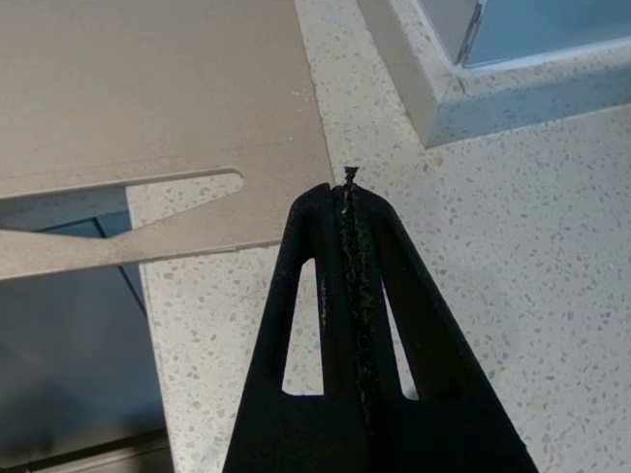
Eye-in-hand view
Q: whats closer to the camera point column 114, row 399 or point column 112, row 226
Reply in plain English.
A: Point column 112, row 226, it seems.
Q: Please verify whether the lens is less than 60 centimetres from point column 474, row 221.
A: yes
Q: Hey, which is nearer the camera, point column 8, row 394 or point column 200, row 231? Reply in plain English.
A: Point column 200, row 231 is the nearer one.
Q: What's the length of the vector from point column 515, row 44 to point column 8, row 394? Reply in plain English.
A: Close to 58.5 centimetres.
